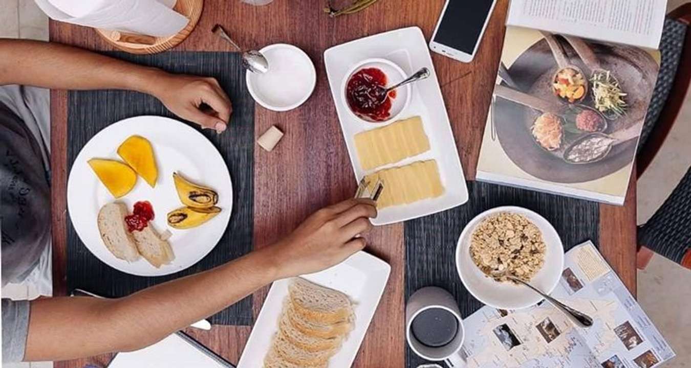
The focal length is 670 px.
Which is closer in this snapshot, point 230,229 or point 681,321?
point 230,229

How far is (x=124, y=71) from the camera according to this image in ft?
3.25

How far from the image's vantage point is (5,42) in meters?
1.01

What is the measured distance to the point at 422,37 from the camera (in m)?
0.98

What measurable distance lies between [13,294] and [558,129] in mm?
1409

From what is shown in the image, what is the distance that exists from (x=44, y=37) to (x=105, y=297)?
3.07 feet

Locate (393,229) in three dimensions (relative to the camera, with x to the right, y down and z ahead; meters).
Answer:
(0.07, 0.07, 1.00)

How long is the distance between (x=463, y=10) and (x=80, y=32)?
0.58 m

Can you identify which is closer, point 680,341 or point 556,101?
point 556,101

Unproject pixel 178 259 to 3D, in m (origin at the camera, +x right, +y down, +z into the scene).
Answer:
(-0.25, 0.11, 1.01)

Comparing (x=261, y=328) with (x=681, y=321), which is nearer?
(x=261, y=328)

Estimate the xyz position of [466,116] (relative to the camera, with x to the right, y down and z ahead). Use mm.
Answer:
(178, -99, 990)

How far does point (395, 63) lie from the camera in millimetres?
998

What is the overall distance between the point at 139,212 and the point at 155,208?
24mm

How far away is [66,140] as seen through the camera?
1030 mm

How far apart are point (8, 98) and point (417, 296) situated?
0.75 meters

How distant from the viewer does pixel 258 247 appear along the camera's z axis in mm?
1018

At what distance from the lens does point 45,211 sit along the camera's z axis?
112cm

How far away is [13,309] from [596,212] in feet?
2.71

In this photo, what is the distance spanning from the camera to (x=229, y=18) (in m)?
1.01

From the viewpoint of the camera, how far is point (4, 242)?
104cm
